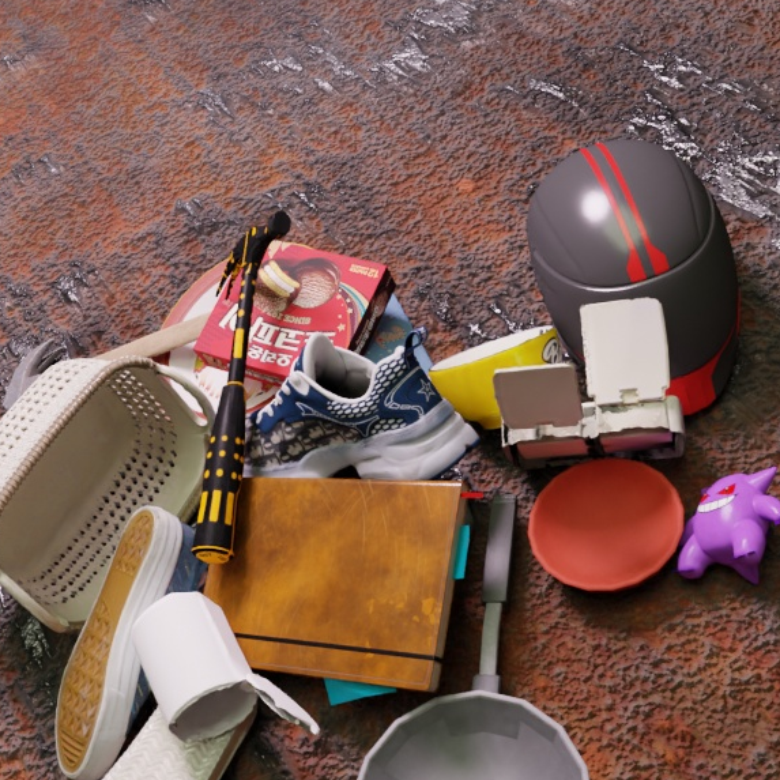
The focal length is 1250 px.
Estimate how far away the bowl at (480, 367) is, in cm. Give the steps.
Opposite edges: (461, 416), (552, 326)
Actual span ≈ 11.2 cm
Apparent span = √((552 − 461)² + (416 − 326)²) = 128 px
Depth = focal length × actual span / apparent span = 1250 × 11.2 / 128 = 109.4 cm
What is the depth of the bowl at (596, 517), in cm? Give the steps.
Opposite edges: (528, 522), (685, 522)
Actual span ≈ 12.5 cm
Apparent span = 685 − 528 = 157 px
Depth = focal length × actual span / apparent span = 1250 × 12.5 / 157 = 99.5 cm
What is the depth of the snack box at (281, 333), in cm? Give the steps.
Opposite edges: (217, 300), (365, 344)
Actual span ≈ 14.7 cm
Apparent span = √((365 − 217)² + (344 − 300)²) = 154 px
Depth = focal length × actual span / apparent span = 1250 × 14.7 / 154 = 119.3 cm
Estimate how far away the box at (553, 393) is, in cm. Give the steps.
Opposite edges: (496, 399), (679, 400)
Actual span ≈ 14.7 cm
Apparent span = √((679 − 496)² + (400 − 399)²) = 183 px
Depth = focal length × actual span / apparent span = 1250 × 14.7 / 183 = 100.4 cm
